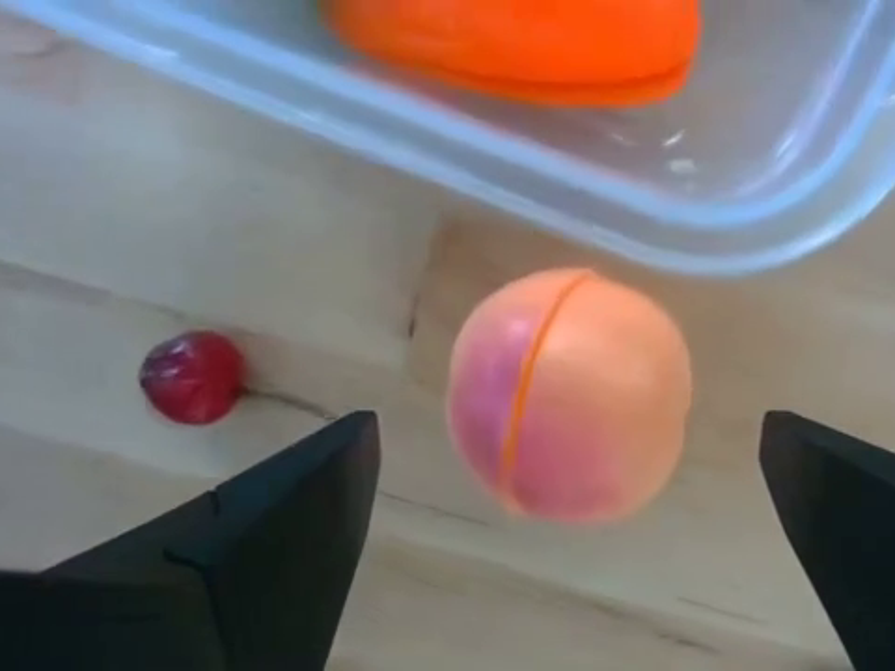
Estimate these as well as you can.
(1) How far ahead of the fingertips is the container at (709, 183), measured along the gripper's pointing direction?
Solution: 4.8 cm.
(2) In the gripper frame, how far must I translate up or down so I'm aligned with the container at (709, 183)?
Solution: Up by 3.9 cm.
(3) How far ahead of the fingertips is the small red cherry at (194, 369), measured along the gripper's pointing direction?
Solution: 3.6 cm.
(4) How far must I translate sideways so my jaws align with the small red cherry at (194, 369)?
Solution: Left by 9.1 cm.
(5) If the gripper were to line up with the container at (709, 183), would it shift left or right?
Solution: Right.
